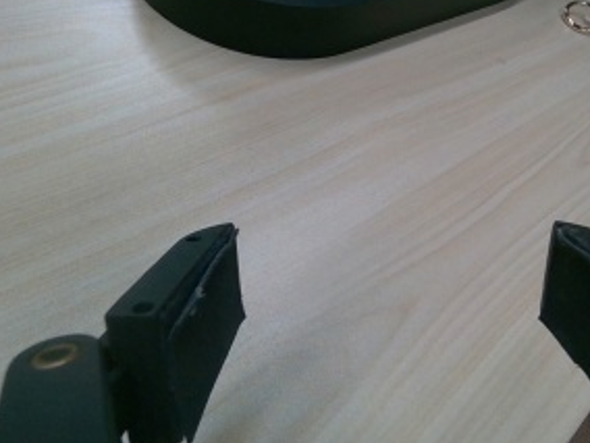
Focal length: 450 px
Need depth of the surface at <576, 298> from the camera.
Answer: 81 millimetres
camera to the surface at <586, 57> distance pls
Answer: 285 millimetres
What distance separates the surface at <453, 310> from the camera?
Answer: 167 millimetres
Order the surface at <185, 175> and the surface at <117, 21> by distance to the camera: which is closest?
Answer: The surface at <185, 175>
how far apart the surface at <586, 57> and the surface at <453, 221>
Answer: 196 millimetres
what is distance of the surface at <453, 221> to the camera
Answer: 190 millimetres
